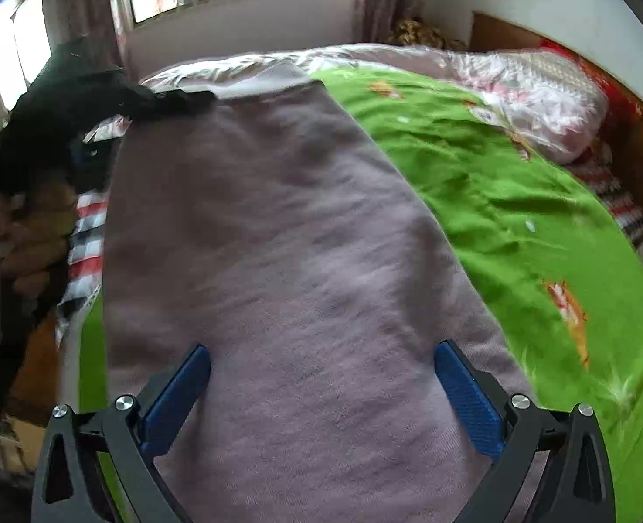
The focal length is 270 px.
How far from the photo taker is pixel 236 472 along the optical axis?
0.077 m

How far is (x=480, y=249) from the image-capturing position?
0.156m

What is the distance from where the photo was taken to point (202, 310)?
0.372 feet

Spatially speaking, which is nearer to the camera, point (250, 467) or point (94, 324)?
point (250, 467)

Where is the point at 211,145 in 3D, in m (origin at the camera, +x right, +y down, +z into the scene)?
(-0.066, -0.071, 0.143)

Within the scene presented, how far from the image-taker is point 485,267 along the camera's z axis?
0.149m

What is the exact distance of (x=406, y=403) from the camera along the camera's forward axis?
0.090 meters

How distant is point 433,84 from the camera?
0.294 meters

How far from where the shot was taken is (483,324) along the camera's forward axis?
10.6cm

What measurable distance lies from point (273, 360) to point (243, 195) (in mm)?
87

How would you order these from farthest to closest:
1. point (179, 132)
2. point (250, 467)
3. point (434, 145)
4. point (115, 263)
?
1. point (434, 145)
2. point (179, 132)
3. point (115, 263)
4. point (250, 467)

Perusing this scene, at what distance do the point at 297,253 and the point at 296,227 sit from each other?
15mm

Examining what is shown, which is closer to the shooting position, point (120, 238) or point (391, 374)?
point (391, 374)

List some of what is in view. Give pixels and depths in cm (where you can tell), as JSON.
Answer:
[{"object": "pants", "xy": [286, 252], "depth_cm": 12.6}, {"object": "green blanket", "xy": [496, 209], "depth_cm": 17.6}, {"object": "pink floral quilt", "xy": [540, 100]}, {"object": "wooden headboard", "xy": [640, 126]}]

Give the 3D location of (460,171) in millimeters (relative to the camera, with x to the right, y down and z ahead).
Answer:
(115, -76, 194)

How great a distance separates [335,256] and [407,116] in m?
0.197

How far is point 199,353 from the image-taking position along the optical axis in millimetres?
95

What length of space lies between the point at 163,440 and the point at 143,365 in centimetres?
5.0
